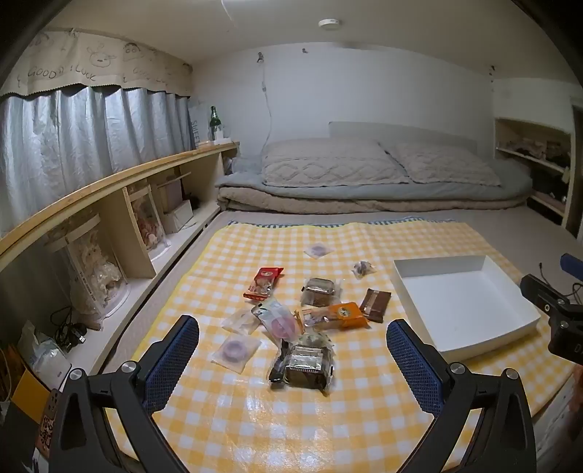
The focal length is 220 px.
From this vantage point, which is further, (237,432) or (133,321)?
(133,321)

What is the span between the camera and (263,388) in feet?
0.958

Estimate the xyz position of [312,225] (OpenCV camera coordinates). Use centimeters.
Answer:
(8.1, -10.1, 80.7)

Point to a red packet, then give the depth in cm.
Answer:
(263, 283), 49.6 cm

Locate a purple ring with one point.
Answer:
(235, 349)

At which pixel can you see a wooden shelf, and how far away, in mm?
(109,182), 348 mm

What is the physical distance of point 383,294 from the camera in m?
0.457

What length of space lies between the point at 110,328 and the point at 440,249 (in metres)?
0.888

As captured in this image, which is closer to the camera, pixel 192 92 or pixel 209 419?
pixel 209 419

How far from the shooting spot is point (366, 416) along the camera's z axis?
0.784ft

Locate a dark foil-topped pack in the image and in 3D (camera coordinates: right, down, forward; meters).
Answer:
(305, 366), at (0.023, 0.156, 0.293)

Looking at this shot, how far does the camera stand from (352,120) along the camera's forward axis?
119.0cm

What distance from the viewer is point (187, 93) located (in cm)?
104.3

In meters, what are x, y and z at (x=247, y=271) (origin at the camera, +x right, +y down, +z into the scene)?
(-0.105, 0.044, 0.574)

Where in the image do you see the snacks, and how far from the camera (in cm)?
[306, 318], 40.0 cm

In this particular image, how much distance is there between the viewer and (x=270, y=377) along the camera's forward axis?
29.5 centimetres

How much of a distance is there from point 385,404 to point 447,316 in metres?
0.236

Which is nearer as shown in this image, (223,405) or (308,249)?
(223,405)

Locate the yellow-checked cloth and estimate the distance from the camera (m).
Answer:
(255, 418), 0.246 m

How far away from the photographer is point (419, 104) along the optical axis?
42.45 inches

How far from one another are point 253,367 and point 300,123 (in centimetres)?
131.9

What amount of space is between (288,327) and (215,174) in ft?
2.996

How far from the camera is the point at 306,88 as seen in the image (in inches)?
43.44
